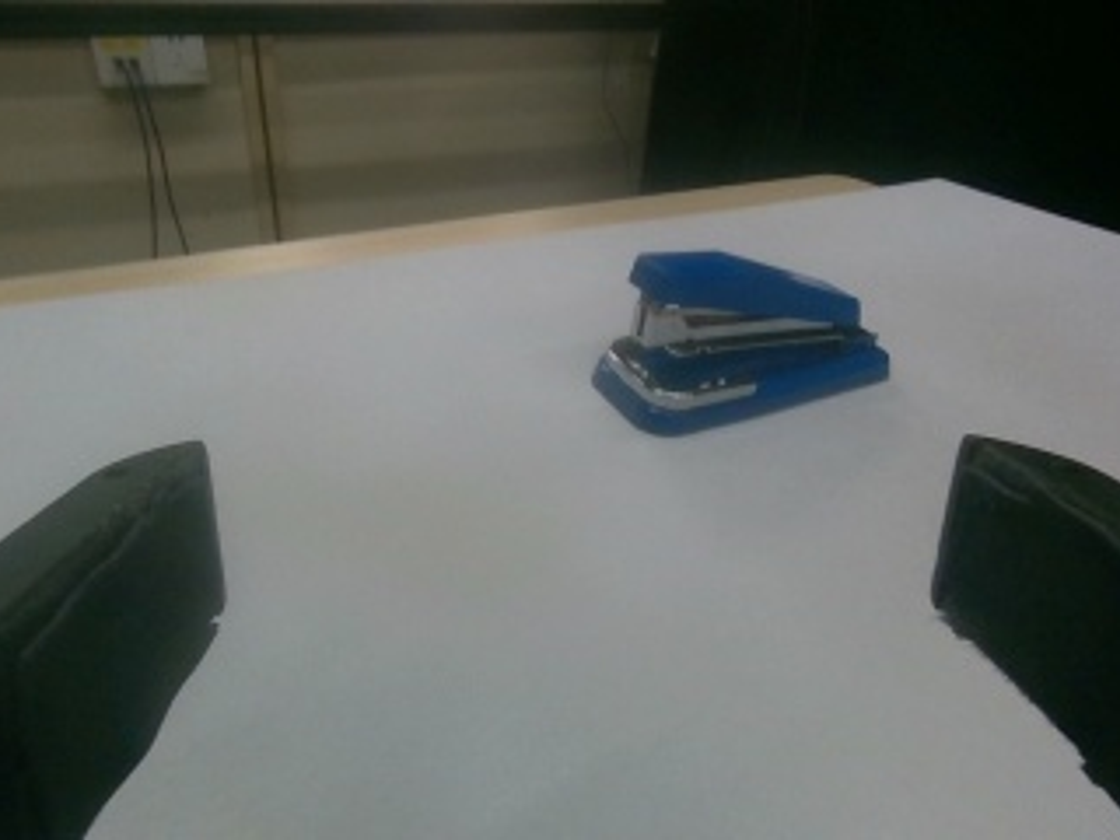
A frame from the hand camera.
Say the depth of the blue stapler. Reply in plain English.
Approximately 31.5 centimeters.
Check whether the width of the blue stapler is under 3.6 centimeters.
no
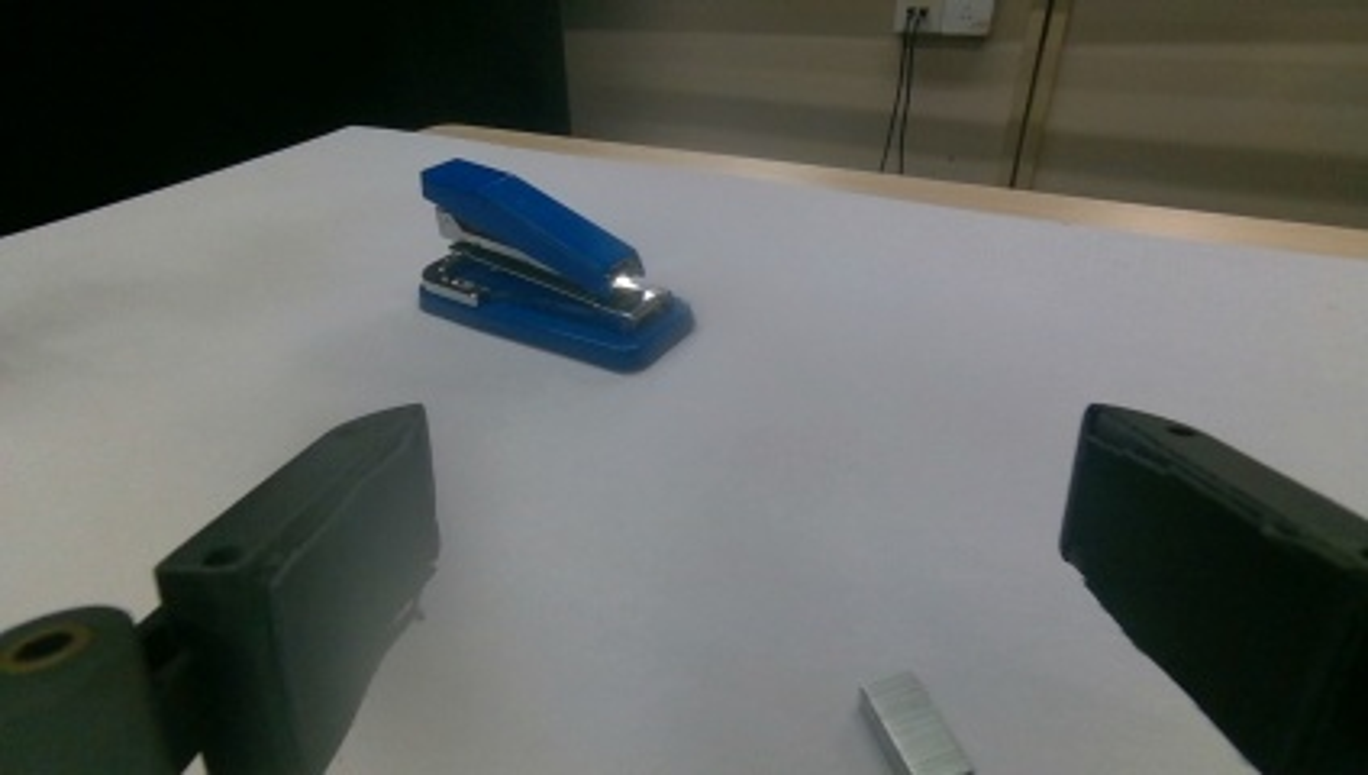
Say the depth of the blue stapler. Reply in plain English.
Approximately 29.8 centimeters.
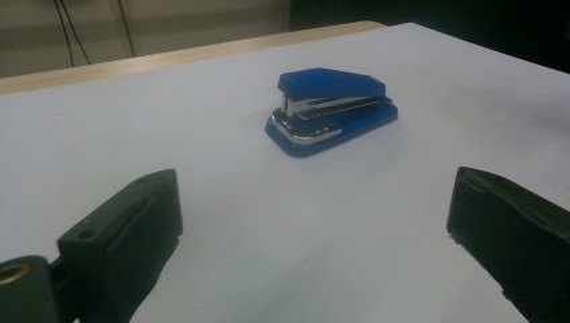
Say the depth of the blue stapler. Reply in plain English.
Approximately 26.0 centimeters.
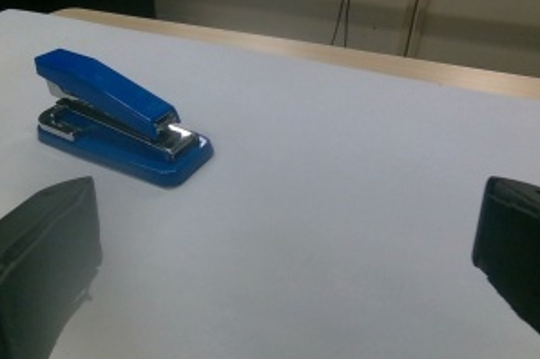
Say the depth of the blue stapler. Reply in plain English.
Approximately 26.3 centimeters.
